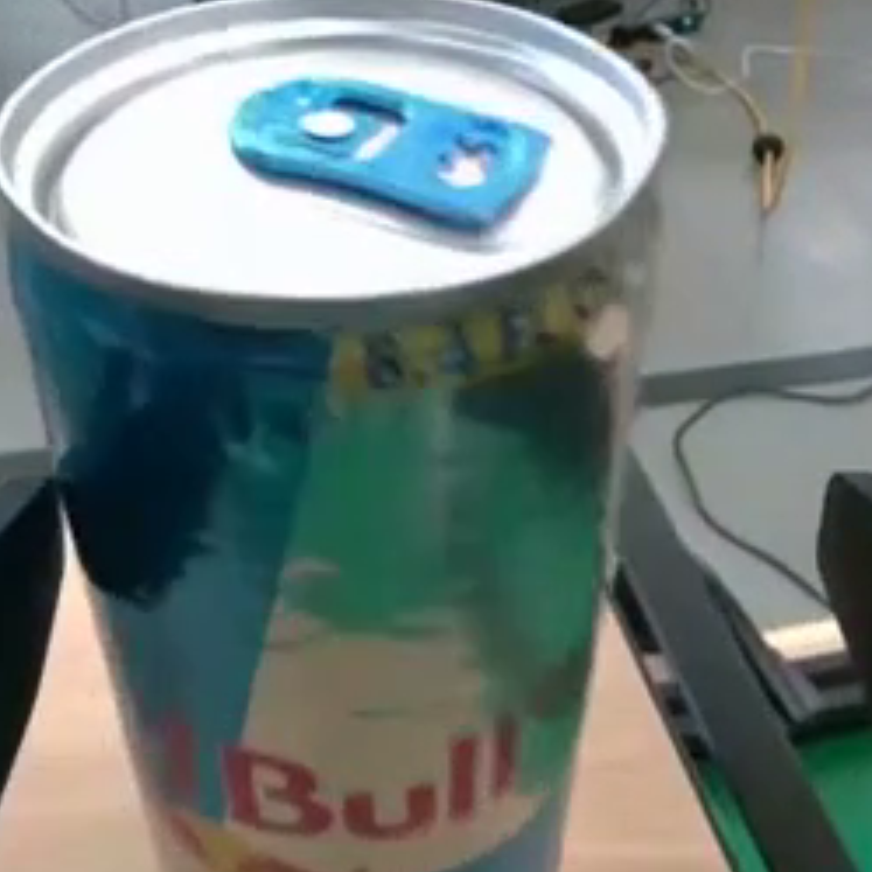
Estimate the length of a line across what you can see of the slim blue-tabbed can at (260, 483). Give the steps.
True size ≈ 4.9 cm
Edge pixels: (61, 483), (614, 483)
Size in the image = 614 - 61 = 553 px
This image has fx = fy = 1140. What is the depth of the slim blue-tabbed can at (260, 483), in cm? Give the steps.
Distance from the camera = focal length * true size / size in the image = 1140 * 4.9 / 553 = 10.1 cm
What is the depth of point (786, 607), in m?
1.48
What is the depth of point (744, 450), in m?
1.72
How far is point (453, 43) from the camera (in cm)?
11.1
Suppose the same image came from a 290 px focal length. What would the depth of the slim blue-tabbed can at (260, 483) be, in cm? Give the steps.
Distance from the camera = focal length * true size / size in the image = 290 * 4.9 / 553 = 2.6 cm
